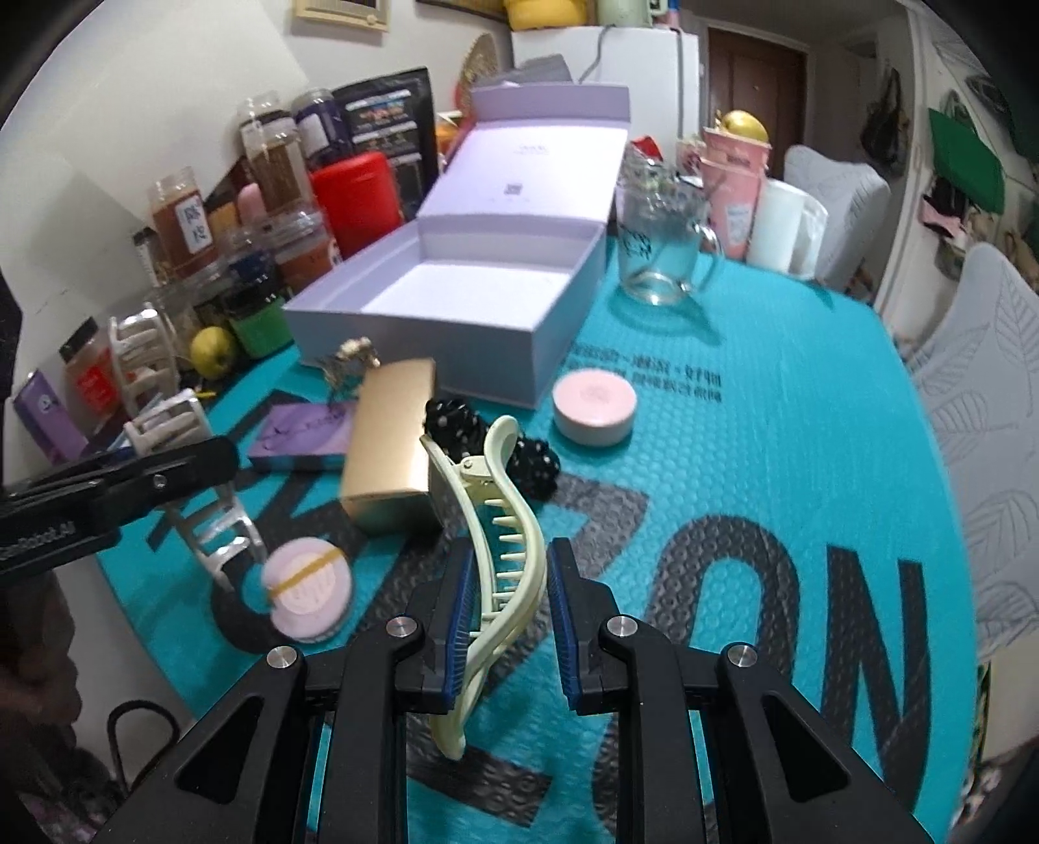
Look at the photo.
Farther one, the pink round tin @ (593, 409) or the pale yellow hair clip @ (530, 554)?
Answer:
pink round tin
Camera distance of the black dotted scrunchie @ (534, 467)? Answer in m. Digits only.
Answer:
0.197
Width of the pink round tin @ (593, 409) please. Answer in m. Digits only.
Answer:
0.048
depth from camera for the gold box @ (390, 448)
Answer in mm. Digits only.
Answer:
192
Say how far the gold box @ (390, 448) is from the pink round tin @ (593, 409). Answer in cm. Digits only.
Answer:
11.2
